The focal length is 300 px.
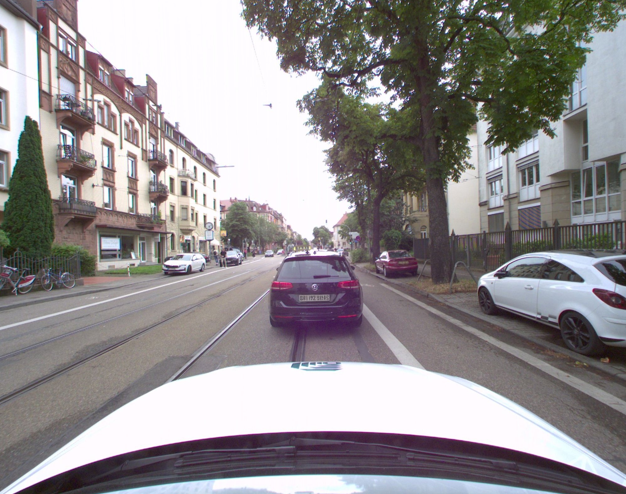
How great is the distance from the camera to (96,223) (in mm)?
24377

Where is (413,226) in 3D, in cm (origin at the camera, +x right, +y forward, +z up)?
(1266, 3875, 253)

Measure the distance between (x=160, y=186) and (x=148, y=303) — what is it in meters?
27.2

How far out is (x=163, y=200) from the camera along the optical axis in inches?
1349

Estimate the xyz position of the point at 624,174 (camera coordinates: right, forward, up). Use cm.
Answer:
(1448, 1424, 332)

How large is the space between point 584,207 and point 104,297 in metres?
25.5

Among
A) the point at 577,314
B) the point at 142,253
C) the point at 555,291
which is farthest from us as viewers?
the point at 142,253

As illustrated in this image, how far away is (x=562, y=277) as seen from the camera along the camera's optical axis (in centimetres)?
478

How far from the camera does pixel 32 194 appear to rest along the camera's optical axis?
42.4 feet

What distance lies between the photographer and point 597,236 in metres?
14.2

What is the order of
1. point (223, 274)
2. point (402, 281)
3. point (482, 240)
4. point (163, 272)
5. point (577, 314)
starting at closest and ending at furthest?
point (577, 314) < point (402, 281) < point (482, 240) < point (223, 274) < point (163, 272)

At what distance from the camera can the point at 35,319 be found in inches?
293

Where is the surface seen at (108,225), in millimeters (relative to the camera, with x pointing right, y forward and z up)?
(-17347, 25767, 1836)

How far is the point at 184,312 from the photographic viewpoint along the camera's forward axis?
24.9 ft

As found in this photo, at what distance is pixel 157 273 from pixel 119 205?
9695mm

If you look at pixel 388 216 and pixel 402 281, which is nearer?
pixel 402 281

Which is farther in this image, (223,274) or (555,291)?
(223,274)

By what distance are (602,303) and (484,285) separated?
2.90 m

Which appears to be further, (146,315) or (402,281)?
(402,281)

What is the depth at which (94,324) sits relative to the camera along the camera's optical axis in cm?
672

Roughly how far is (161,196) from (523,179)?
3380 cm

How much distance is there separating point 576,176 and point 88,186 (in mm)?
33775

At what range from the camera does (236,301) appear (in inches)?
355
